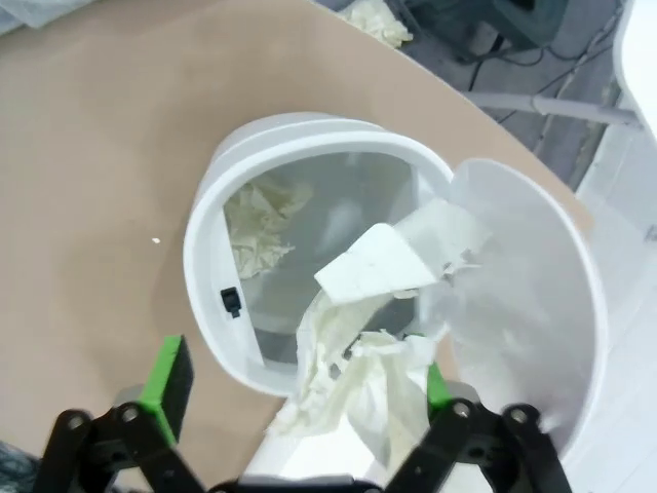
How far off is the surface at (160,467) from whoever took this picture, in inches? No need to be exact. 3
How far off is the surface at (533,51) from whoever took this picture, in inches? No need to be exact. 45
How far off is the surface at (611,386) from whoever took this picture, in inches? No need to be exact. 41
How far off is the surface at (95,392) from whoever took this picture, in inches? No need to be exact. 12
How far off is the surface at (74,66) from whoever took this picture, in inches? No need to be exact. 8
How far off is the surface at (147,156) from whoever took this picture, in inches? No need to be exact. 10
